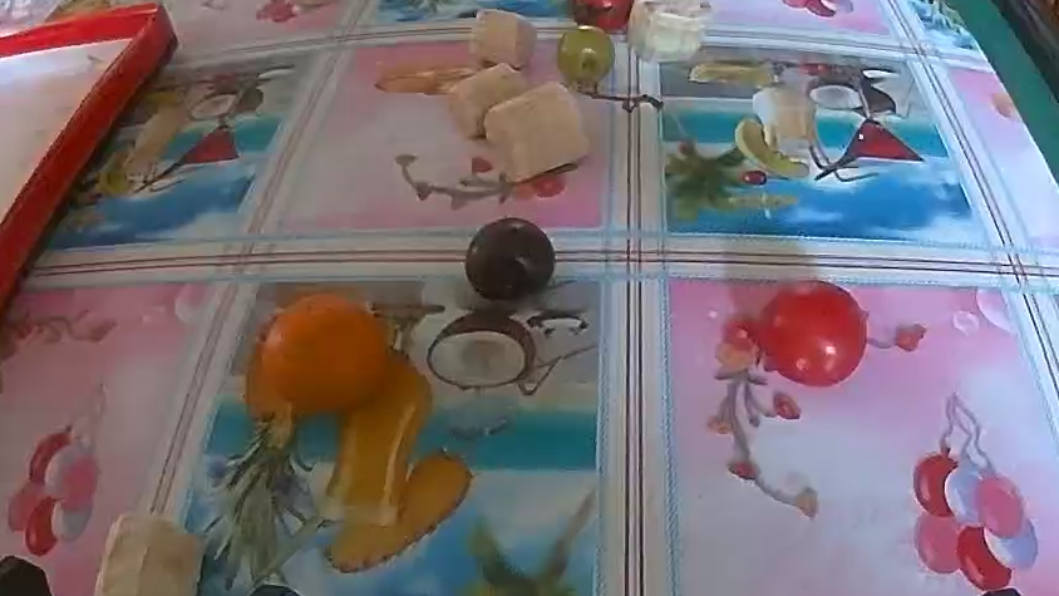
If a line-scan sensor read this frame column by column starting from the left edge, which would it capture first, the round orange citrus fruit @ (x=320, y=354) or the red fruit @ (x=808, y=326)? Format: JSON Answer: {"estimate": "the round orange citrus fruit"}
Which direction word would guide someone correctly about where the round orange citrus fruit @ (x=320, y=354) is relative to the red fruit @ (x=808, y=326), left or right? Format: JSON Answer: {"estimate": "left"}
